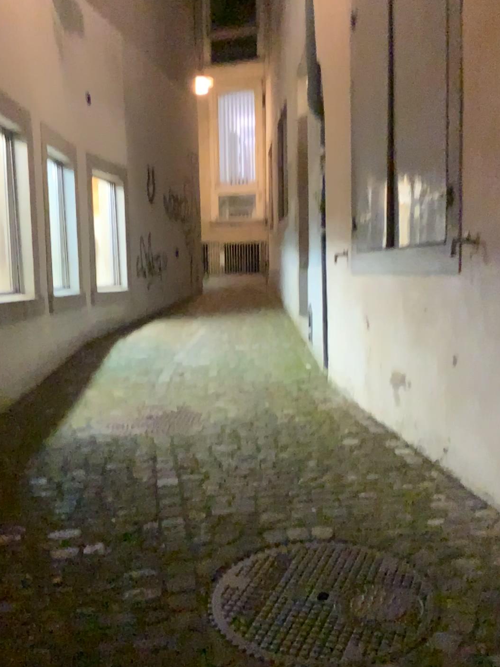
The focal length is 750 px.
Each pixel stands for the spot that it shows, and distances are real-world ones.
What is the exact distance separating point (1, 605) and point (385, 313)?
2.46 meters

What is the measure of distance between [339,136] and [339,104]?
0.20m

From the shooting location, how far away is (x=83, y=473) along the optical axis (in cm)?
351

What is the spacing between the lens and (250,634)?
2.17 metres

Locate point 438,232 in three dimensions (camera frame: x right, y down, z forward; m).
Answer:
(0.84, -0.45, 3.33)

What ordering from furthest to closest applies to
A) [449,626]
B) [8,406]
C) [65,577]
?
1. [8,406]
2. [65,577]
3. [449,626]

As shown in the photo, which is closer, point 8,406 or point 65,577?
point 65,577

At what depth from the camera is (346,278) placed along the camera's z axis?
477cm

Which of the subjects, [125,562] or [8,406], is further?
[8,406]

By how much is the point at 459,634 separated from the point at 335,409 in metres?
2.39

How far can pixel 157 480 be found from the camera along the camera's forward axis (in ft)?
11.1

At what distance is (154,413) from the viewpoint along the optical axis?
447 centimetres

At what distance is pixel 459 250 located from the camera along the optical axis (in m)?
3.12

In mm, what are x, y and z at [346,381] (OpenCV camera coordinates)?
(620, 309, 4835)

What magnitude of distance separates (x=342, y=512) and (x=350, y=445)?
868 millimetres

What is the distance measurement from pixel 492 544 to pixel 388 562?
39 centimetres

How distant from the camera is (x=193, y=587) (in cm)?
244

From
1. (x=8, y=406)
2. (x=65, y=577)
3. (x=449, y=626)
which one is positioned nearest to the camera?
(x=449, y=626)

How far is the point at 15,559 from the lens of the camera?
267 cm

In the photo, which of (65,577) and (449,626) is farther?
(65,577)

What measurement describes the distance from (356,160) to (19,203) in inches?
85.1

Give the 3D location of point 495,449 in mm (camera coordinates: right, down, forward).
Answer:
(948, 446, 2900)

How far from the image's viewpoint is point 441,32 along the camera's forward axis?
125 inches
